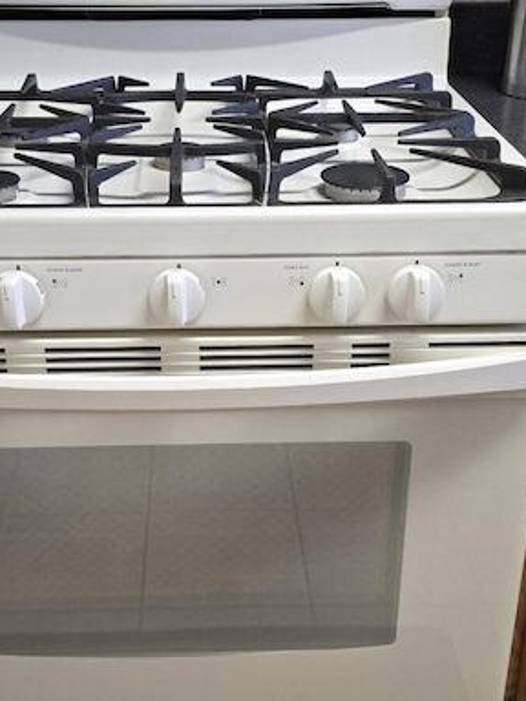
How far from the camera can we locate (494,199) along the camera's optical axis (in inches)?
45.1

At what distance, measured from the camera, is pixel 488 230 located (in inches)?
44.2

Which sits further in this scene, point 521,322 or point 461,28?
point 461,28

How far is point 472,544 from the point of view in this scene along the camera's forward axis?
127 cm

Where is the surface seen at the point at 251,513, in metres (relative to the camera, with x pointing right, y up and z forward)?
(-0.01, -0.18, 1.23)

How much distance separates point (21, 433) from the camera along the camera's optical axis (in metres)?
1.16

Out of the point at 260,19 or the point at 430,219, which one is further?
the point at 260,19

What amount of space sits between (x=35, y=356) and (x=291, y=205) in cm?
30

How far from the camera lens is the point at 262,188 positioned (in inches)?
45.1

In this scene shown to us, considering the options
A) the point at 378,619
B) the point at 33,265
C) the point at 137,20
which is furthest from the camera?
the point at 137,20

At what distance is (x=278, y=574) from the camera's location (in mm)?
1271

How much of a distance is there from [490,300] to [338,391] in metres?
0.18

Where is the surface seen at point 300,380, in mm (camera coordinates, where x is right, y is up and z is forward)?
(36, -30, 1129)

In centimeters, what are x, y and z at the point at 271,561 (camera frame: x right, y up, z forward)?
(1, -23, 126)

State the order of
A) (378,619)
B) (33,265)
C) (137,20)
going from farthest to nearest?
(137,20), (378,619), (33,265)

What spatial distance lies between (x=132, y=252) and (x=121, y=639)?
465mm

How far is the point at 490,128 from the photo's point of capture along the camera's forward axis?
1.39 meters

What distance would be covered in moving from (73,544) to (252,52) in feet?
2.38

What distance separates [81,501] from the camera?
1212mm

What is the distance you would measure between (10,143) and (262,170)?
0.31 meters

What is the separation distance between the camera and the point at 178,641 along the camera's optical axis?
1.30m

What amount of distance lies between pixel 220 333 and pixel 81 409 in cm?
16
